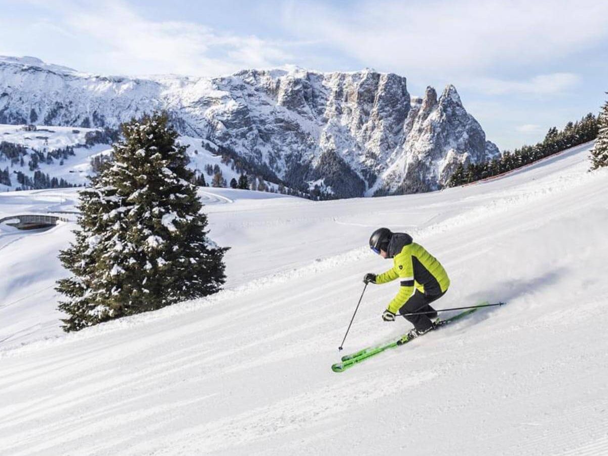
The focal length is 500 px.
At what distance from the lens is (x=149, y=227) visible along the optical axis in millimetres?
19004

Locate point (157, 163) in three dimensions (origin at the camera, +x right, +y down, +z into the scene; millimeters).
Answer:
(-5507, -2438, 19239)

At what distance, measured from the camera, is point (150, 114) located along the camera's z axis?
21036mm

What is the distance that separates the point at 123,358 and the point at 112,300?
746cm

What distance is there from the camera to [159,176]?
19329 millimetres

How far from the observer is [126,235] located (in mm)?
18777

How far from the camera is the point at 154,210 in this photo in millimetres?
19006

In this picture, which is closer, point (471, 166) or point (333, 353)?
point (333, 353)

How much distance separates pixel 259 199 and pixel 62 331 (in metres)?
41.6

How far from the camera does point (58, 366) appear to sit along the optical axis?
39.7 feet

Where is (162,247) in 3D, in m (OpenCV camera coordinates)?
(-5.10, 0.70, 18.52)

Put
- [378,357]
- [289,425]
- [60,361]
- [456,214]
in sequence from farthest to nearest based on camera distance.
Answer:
[456,214], [60,361], [378,357], [289,425]

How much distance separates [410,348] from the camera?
7143 millimetres

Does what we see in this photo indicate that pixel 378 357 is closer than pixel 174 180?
Yes

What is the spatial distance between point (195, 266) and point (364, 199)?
33.3 meters

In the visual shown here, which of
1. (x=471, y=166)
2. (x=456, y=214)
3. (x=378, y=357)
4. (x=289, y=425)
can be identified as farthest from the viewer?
(x=471, y=166)

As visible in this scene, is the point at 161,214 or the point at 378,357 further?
the point at 161,214

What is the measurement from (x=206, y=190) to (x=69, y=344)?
6038 centimetres

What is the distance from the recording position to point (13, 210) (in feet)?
248

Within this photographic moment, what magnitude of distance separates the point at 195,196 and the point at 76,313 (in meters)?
6.57

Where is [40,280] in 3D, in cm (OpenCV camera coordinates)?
(-1959, 396, 3864)

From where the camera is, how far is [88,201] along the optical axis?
2085 cm

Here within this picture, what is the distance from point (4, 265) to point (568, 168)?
60.6 m
